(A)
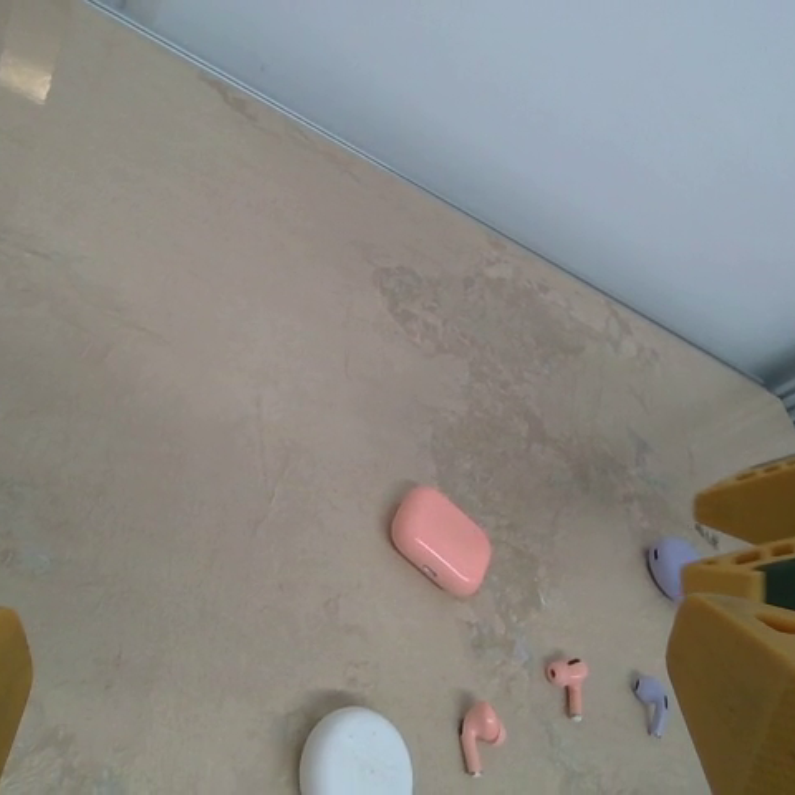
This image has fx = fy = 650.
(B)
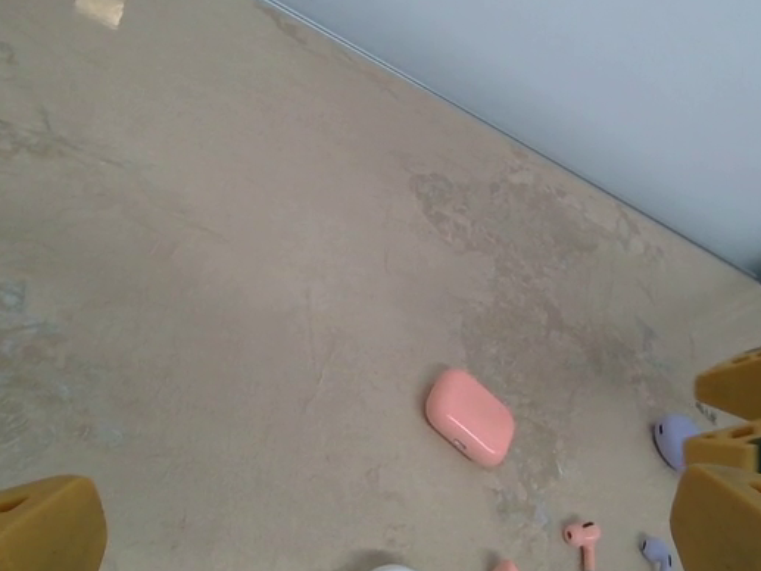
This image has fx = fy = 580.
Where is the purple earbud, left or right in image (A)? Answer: right
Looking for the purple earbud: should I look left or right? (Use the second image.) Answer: right
